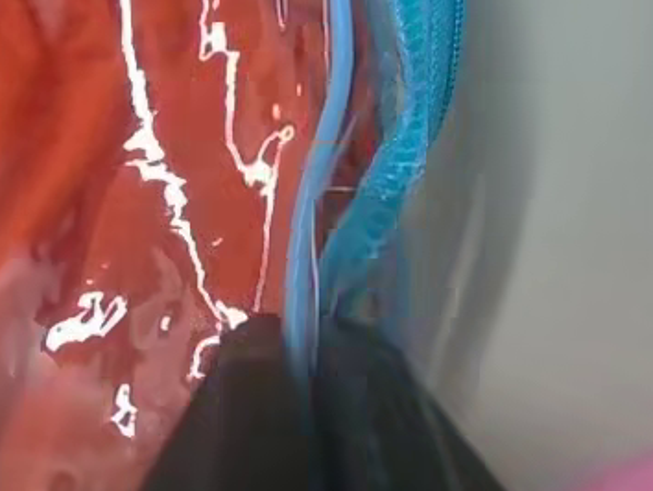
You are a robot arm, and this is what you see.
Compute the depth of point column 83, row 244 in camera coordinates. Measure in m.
0.122 m.
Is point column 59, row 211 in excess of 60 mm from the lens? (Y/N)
Y.
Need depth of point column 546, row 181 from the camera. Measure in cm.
13.3 cm.
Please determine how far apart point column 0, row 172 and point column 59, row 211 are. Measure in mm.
16 mm.
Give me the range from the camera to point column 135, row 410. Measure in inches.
4.2 in.
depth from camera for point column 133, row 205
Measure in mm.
120 mm.
